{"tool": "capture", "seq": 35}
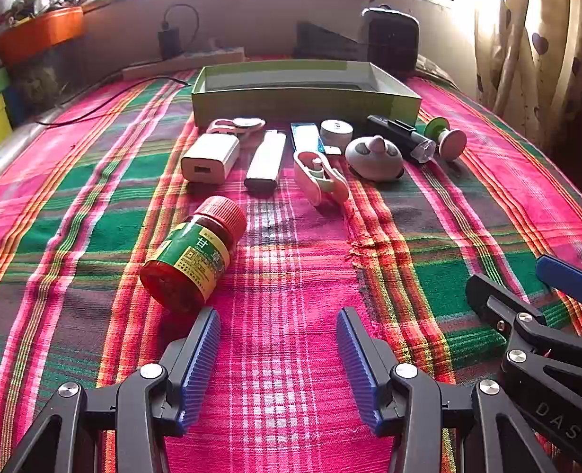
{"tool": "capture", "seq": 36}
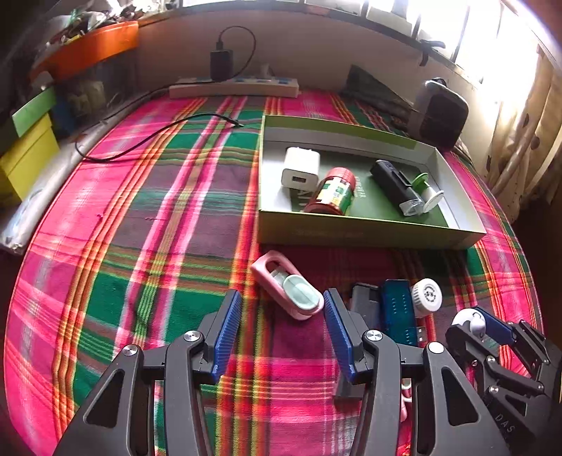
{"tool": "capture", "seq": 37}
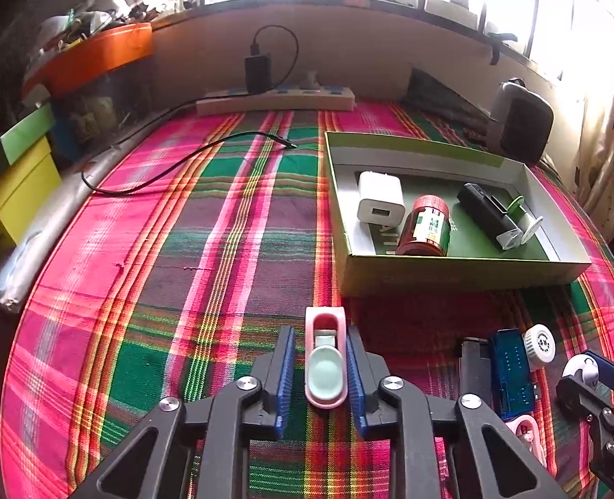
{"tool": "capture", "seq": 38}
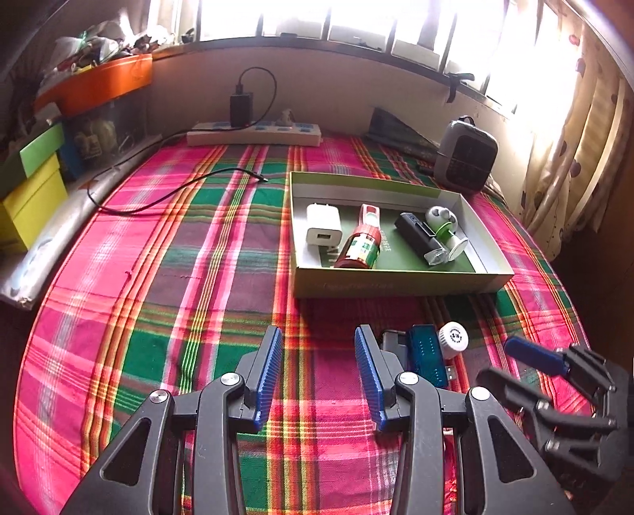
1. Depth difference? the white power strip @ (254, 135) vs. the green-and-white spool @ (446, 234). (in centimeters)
14.2
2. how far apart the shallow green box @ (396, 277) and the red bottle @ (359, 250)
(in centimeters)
3.7
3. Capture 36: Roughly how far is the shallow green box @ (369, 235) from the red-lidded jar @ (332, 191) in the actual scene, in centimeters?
4.2
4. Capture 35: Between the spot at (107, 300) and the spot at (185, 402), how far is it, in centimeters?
9.2
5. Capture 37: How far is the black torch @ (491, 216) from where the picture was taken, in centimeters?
17.2
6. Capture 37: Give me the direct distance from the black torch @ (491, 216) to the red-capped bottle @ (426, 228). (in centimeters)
9.3
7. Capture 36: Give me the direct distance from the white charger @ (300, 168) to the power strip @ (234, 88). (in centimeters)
28.9
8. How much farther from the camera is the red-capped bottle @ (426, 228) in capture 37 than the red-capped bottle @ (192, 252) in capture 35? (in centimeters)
2.0
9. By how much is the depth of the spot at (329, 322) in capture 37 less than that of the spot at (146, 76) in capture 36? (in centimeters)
23.6
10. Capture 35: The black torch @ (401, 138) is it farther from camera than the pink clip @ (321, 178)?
Yes
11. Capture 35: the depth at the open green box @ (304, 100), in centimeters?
26.1
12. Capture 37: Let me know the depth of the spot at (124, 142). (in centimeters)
32.7
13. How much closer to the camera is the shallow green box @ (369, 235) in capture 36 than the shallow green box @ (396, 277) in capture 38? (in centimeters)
3.1
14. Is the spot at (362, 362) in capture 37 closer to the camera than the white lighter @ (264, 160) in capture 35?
Yes
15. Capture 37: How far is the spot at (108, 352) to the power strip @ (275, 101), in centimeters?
38.7
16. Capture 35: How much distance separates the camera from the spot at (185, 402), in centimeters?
6.6
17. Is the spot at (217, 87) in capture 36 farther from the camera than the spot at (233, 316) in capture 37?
Yes
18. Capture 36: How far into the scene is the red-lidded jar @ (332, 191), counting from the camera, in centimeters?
15.0
